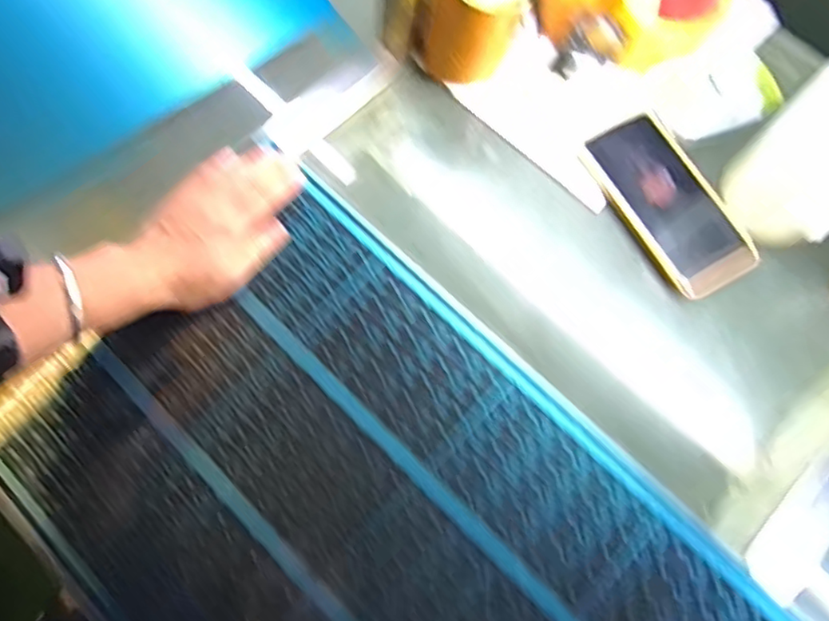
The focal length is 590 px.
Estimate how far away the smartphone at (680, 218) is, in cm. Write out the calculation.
Edges: (609, 128), (726, 286)
Actual size across the view ≈ 16.7 cm
Size in pixels = √((726 - 609)² + (286 - 128)²) = 197 px
Depth = focal length × actual size / size in pixels = 590 × 16.7 / 197 = 50.0 cm
